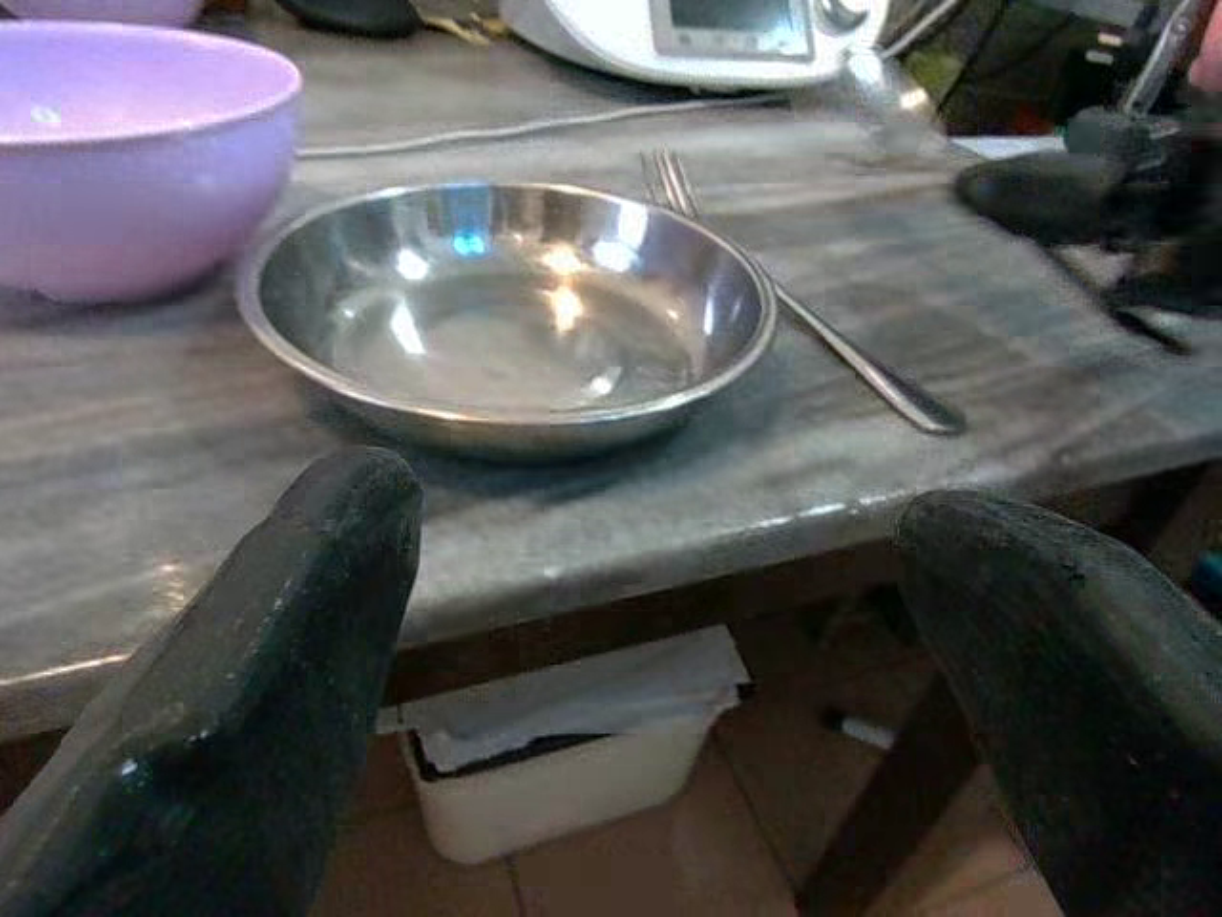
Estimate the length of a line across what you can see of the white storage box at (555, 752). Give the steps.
True size ≈ 29.4 cm
Edges: (418, 791), (736, 702)
Apparent size = √((736 − 418)² + (791 − 702)²) = 330 px
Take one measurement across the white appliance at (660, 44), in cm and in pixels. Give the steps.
True size ≈ 23.8 cm
Edges: (535, 44), (871, 44)
Apparent size = 871 − 535 = 336 px
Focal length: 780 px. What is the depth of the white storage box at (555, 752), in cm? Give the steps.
Distance = focal length × true size ÷ apparent size = 780 × 29.4 ÷ 330 = 69.5 cm
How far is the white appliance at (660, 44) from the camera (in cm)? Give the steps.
Distance = focal length × true size ÷ apparent size = 780 × 23.8 ÷ 336 = 55.2 cm
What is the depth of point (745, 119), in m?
0.490
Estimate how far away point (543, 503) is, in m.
0.196
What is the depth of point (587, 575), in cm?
18.6
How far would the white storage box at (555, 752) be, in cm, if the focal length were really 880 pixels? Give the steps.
Distance = focal length × true size ÷ apparent size = 880 × 29.4 ÷ 330 = 78.4 cm
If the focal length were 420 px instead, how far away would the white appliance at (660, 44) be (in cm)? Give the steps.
Distance = focal length × true size ÷ apparent size = 420 × 23.8 ÷ 336 = 29.8 cm
